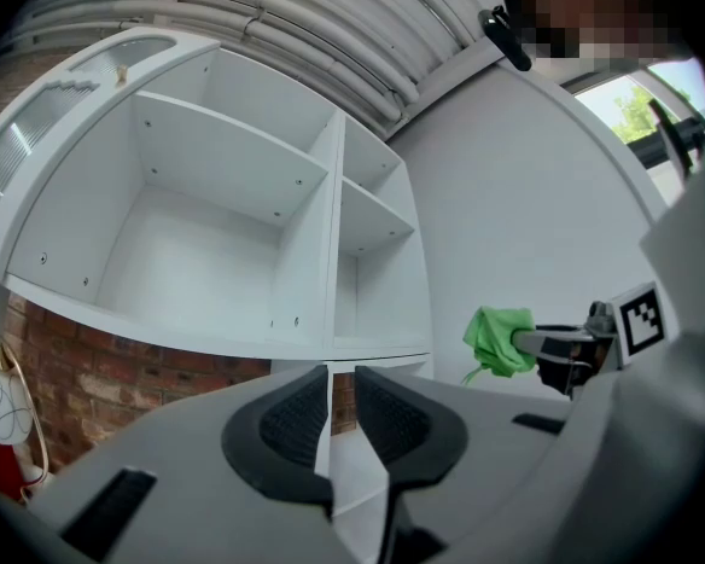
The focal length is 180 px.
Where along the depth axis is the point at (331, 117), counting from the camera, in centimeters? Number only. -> 42.9
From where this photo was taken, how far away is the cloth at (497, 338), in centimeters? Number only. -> 19.8
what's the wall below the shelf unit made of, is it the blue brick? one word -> Red
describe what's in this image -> A wrist or gripper camera view of an empty white shelf unit against a brick wall, with black gripper fingers in front and another gripper holding a green cloth on the right.
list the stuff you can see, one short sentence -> An empty white shelf unit, a brick wall, a green cloth, black gripper fingers, a black and white marker, ceiling pipes and a window.
